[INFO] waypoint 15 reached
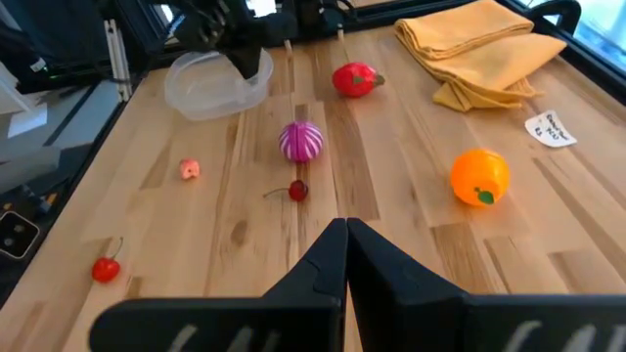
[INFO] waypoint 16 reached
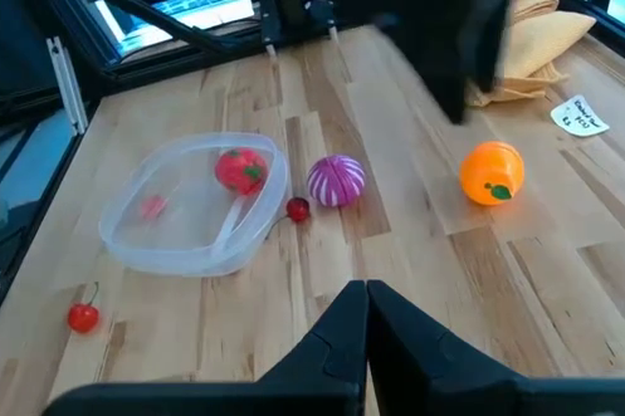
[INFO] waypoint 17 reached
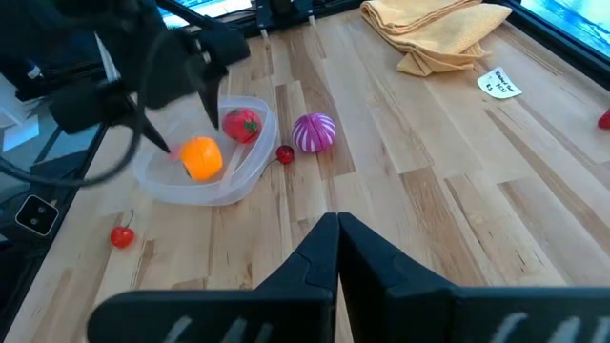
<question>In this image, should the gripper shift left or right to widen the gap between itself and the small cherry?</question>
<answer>right</answer>
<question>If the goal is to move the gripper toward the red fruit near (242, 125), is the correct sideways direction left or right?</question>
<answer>left</answer>
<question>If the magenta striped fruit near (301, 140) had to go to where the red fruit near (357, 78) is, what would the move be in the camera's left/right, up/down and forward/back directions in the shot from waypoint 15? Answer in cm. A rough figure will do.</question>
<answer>right by 8, up by 10, forward by 8</answer>
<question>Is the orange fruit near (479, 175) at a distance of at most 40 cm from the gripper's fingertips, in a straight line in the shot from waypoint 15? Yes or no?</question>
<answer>Yes.</answer>
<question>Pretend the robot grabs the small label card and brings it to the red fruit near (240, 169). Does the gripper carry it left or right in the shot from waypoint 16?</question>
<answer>left</answer>
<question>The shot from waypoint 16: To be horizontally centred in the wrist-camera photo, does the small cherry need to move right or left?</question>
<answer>right</answer>
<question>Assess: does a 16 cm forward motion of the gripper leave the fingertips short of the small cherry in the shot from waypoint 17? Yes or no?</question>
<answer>Yes.</answer>
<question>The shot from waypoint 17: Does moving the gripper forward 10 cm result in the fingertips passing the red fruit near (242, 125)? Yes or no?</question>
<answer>No.</answer>
